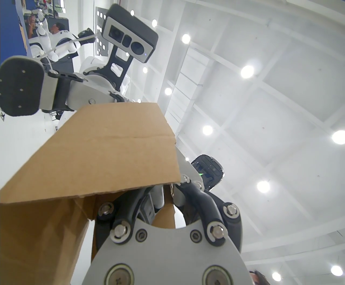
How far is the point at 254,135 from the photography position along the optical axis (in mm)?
6800

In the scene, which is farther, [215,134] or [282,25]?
[215,134]

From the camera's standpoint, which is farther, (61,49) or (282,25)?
(282,25)

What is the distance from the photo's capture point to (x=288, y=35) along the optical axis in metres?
4.581

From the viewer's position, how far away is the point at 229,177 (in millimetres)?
8175

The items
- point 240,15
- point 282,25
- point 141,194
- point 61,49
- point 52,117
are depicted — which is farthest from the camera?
point 52,117

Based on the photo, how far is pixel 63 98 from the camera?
0.154 m

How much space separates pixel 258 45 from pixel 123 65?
26.700 feet

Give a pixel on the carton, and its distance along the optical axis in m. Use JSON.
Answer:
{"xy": [94, 156], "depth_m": 0.073}

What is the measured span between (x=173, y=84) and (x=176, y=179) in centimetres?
1019.2

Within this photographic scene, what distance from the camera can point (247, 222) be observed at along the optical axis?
7782mm

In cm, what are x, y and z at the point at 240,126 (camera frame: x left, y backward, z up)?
(-408.8, -718.5, 111.8)

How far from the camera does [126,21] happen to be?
145 millimetres

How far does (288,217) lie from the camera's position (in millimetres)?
6253

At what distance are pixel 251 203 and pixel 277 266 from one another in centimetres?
425.9

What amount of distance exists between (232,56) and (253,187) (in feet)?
23.761

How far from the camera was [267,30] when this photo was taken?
5.054m

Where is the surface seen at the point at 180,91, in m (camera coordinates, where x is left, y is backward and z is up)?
(-0.798, -8.644, 3.660)
